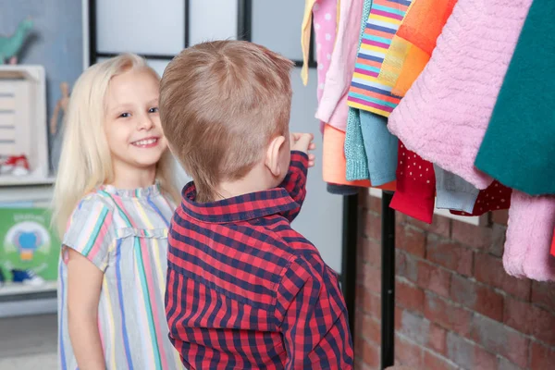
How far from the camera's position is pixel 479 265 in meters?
1.84

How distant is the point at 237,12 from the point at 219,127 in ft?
4.90

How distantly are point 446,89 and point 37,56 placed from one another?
2.36 m

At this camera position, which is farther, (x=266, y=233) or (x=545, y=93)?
(x=266, y=233)

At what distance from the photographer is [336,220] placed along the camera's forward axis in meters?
2.46

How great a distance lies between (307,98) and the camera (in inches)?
94.0

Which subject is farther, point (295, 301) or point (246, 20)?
point (246, 20)

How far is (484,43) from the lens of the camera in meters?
0.81

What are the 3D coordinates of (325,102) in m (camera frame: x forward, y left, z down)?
(1.24, -0.09, -0.15)

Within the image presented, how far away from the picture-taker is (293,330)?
88cm

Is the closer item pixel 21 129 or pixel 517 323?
pixel 517 323

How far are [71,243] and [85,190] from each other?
15cm

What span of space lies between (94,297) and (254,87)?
0.58 m

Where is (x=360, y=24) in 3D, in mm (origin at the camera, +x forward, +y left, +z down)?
(1246, -150, -292)

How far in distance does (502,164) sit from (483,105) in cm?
9

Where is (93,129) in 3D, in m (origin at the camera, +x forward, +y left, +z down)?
(1.37, 0.37, -0.11)

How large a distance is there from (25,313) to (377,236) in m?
1.68

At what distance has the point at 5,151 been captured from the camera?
9.19 feet

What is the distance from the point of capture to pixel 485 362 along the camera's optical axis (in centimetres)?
186

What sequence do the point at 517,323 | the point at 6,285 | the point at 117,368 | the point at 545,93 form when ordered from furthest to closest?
the point at 6,285 > the point at 517,323 > the point at 117,368 > the point at 545,93

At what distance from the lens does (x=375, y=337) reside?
94.1 inches

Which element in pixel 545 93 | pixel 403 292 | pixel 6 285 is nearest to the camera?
pixel 545 93

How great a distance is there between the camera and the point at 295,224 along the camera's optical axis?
2438 millimetres
